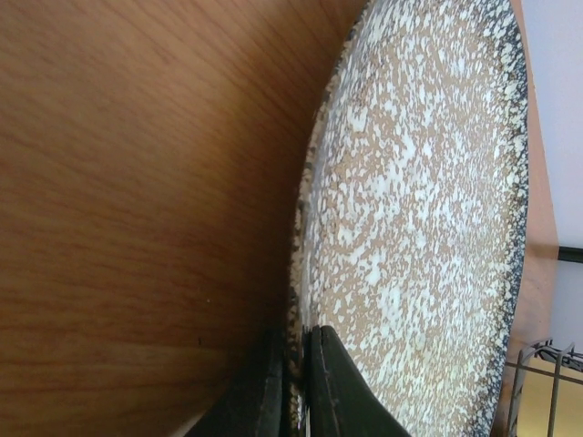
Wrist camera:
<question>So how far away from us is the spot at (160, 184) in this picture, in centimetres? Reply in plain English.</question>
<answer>Seen from the camera, the spot at (160, 184) lies at a depth of 6.8cm.</answer>
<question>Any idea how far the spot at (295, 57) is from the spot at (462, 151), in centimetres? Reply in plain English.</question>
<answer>As the crow flies, the spot at (295, 57) to the spot at (462, 151) is 11.7cm.</answer>
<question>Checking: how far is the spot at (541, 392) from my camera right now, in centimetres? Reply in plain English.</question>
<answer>The range from the camera to the spot at (541, 392) is 33.6cm.</answer>
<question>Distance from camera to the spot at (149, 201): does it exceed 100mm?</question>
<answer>Nope.</answer>
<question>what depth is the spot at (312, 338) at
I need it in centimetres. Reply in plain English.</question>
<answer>The spot at (312, 338) has a depth from the camera of 8.5cm.</answer>
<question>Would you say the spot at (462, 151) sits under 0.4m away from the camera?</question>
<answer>Yep.</answer>
